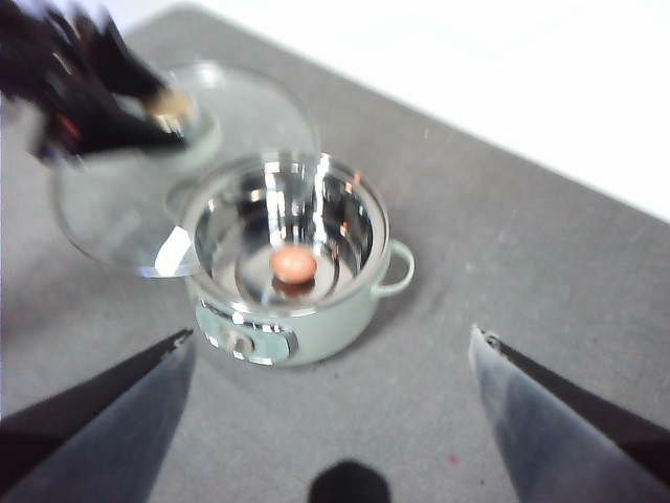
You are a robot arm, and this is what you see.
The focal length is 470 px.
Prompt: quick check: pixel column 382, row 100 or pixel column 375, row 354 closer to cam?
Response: Pixel column 375, row 354.

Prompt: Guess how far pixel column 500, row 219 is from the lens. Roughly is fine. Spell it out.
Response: Seventy-four centimetres.

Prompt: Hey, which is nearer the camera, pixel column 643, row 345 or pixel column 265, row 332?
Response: Pixel column 265, row 332.

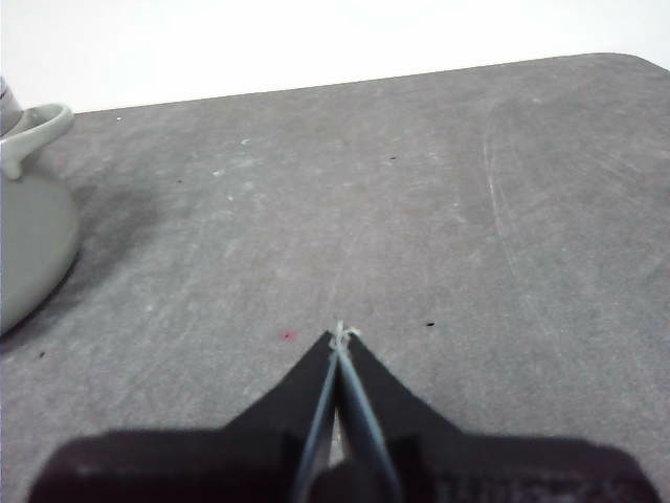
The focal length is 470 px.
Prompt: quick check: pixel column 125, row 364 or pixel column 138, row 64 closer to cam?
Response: Pixel column 125, row 364.

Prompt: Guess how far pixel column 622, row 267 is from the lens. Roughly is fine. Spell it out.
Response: Thirty-one centimetres.

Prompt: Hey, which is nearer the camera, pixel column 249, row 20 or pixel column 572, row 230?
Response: Pixel column 572, row 230.

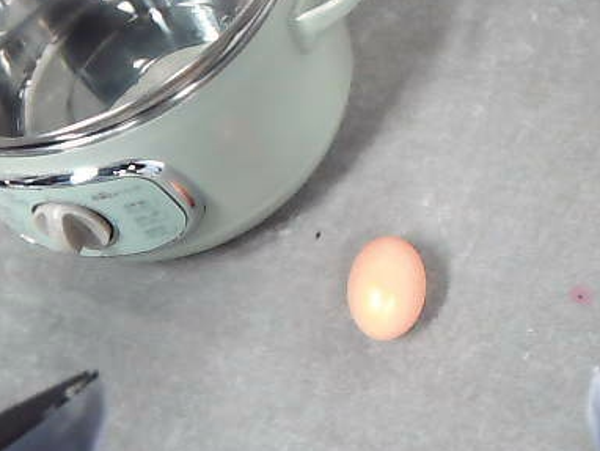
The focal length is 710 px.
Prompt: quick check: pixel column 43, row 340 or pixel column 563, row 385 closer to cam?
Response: Pixel column 563, row 385.

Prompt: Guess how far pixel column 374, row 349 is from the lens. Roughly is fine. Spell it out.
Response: Thirty-nine centimetres.

